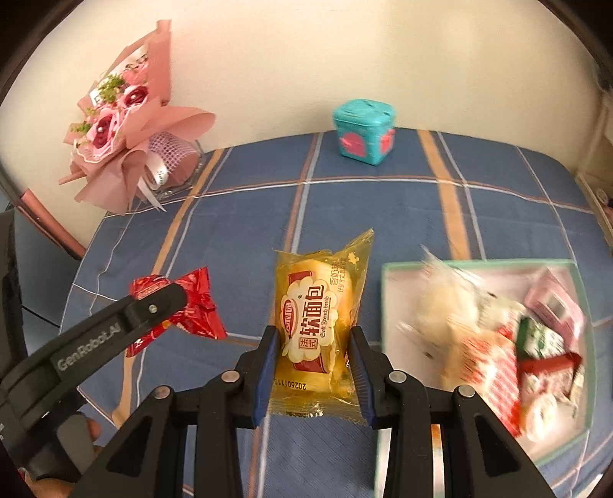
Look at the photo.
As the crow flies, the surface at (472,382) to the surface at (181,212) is 48 cm.
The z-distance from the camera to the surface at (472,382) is 12 cm.
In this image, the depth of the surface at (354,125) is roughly 29 cm.
